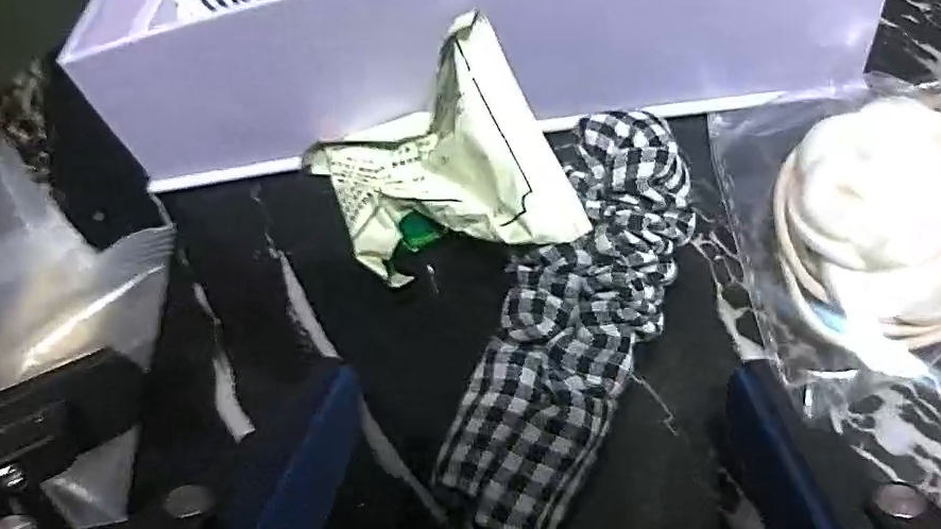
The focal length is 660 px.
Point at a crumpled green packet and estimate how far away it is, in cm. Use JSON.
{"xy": [451, 158], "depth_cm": 14.3}
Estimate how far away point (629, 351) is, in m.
0.122
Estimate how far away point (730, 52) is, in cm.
15.8
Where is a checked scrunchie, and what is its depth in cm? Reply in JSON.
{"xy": [568, 318], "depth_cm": 12.4}
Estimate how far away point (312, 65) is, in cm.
15.1
